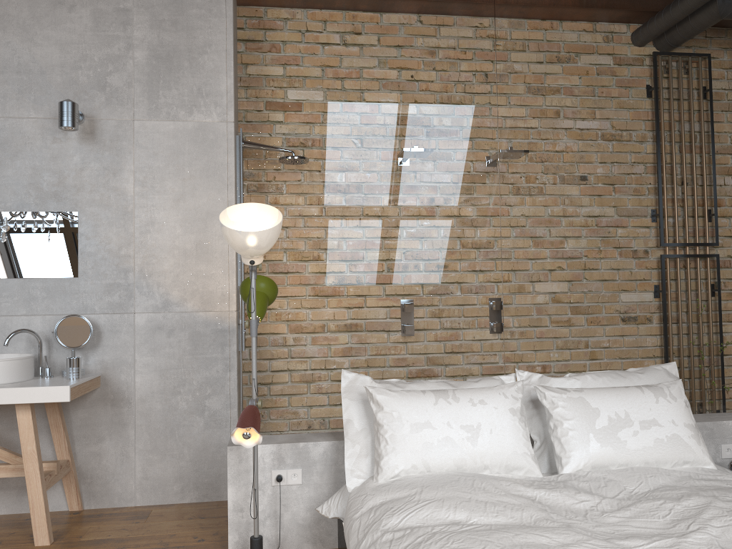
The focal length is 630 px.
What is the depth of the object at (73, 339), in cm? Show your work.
Endpoints: (81, 315), (64, 377)
Physical span ≈ 35.5 cm
Span in the image = √((81 - 64)² + (377 - 315)²) = 64 px
Distance from the camera = focal length × physical span / span in the image = 630 × 35.5 / 64 = 349.5 cm
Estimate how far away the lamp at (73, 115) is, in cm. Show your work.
Endpoints: (70, 99), (70, 130)
Physical span ≈ 17.6 cm
Span in the image = 130 - 99 = 31 px
Distance from the camera = focal length × physical span / span in the image = 630 × 17.6 / 31 = 357.7 cm
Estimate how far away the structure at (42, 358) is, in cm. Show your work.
Endpoints: (7, 336), (53, 376)
Physical span ≈ 33.3 cm
Span in the image = √((53 - 7)² + (376 - 336)²) = 61 px
Distance from the camera = focal length × physical span / span in the image = 630 × 33.3 / 61 = 343.9 cm
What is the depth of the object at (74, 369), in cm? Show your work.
Endpoints: (73, 356), (73, 379)
Physical span ≈ 12.0 cm
Span in the image = 379 - 356 = 23 px
Distance from the camera = focal length × physical span / span in the image = 630 × 12.0 / 23 = 328.7 cm
